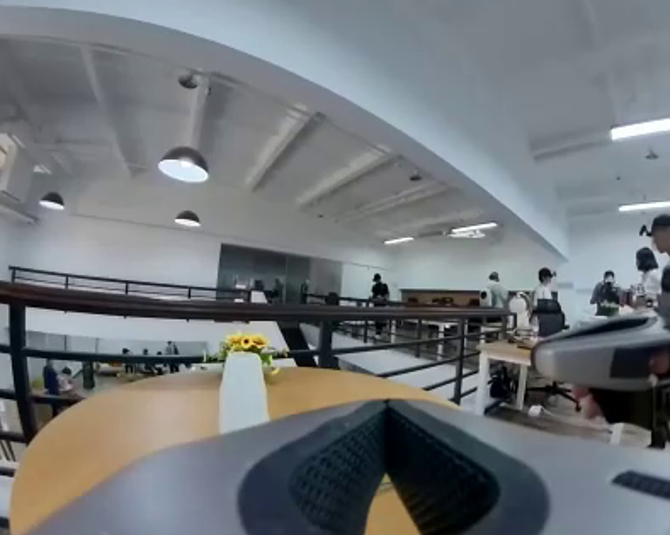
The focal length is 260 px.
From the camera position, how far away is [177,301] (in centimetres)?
92.6

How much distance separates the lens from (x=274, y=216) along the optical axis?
6129 millimetres

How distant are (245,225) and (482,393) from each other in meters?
5.60

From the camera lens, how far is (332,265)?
6545 mm

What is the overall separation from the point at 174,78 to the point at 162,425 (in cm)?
388.3

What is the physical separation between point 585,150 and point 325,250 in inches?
226.24

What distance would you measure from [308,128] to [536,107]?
10.616 ft

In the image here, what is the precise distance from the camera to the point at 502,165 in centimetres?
233.9

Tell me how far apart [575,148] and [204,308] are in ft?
15.08

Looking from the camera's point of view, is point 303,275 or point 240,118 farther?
point 303,275

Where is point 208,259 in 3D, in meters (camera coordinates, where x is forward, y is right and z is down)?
(5.403, -2.729, -0.191)

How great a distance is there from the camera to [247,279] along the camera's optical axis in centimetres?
573.9

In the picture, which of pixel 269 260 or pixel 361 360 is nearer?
pixel 361 360

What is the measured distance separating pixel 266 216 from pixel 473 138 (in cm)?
492.8

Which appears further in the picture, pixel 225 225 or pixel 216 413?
pixel 225 225

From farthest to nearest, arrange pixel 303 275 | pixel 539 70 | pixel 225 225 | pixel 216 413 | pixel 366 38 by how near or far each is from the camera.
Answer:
pixel 303 275 > pixel 225 225 > pixel 539 70 > pixel 366 38 > pixel 216 413

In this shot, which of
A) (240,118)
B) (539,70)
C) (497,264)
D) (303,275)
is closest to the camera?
(539,70)

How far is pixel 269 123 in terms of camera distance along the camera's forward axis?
146.42 inches

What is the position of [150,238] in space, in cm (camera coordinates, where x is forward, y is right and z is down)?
(485.4, -379.6, -60.3)

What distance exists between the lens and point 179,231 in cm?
514.1

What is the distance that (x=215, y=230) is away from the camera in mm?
5443

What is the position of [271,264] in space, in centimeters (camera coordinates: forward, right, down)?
(600.8, -148.6, -8.2)

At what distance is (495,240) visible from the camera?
16.547ft
